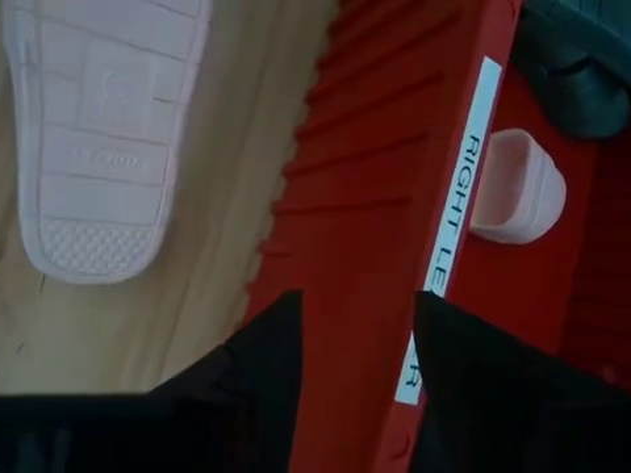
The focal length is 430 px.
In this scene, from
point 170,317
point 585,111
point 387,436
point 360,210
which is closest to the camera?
point 387,436

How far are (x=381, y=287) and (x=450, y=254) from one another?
3.0 cm

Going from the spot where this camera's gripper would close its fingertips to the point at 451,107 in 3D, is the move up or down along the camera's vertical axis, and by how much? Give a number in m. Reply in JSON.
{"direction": "up", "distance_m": 0.067}

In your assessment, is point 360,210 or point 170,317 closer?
point 360,210

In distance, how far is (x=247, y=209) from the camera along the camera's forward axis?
0.316 metres

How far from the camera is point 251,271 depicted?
316 millimetres

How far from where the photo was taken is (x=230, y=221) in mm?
310

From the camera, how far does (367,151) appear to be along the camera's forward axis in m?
0.216

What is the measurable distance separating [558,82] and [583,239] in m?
0.173

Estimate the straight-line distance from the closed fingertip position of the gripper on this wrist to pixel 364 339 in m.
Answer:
0.053

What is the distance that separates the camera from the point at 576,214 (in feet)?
1.548

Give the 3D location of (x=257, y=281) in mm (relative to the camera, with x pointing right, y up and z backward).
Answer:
(-42, -33, -306)

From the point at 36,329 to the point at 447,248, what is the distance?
0.246 meters

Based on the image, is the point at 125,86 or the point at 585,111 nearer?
the point at 125,86

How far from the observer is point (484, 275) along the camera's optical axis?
414 millimetres

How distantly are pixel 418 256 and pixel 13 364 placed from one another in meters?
0.248

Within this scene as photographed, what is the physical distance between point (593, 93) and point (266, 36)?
13.60 inches

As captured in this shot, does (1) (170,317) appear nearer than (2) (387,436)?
No

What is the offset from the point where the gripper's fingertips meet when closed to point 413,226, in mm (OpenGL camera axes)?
(24, 23, -44)

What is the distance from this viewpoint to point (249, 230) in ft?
1.038

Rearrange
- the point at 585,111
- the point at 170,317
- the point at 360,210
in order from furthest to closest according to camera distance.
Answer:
the point at 585,111
the point at 170,317
the point at 360,210

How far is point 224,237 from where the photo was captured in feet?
1.010

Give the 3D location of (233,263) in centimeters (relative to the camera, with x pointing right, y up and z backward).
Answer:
(-6.0, -2.0, -31.1)

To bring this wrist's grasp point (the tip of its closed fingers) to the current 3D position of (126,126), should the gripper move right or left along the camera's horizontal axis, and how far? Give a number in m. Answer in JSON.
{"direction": "left", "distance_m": 0.121}

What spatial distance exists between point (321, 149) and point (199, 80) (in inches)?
4.04

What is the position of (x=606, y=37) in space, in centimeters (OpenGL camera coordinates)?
(26.9, 18.4, -38.6)

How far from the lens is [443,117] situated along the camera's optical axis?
15.7 cm
